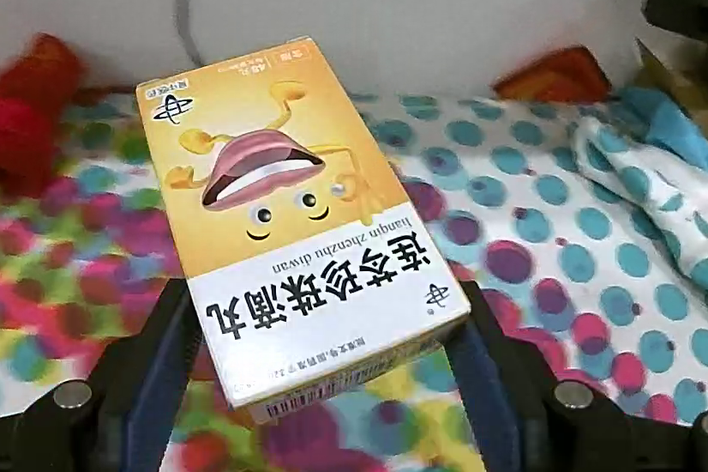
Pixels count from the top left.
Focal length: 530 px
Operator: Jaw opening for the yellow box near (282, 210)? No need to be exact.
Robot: 5 centimeters
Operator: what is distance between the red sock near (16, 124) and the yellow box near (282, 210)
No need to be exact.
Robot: 21 centimeters
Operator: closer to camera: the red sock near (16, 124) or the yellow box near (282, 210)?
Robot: the yellow box
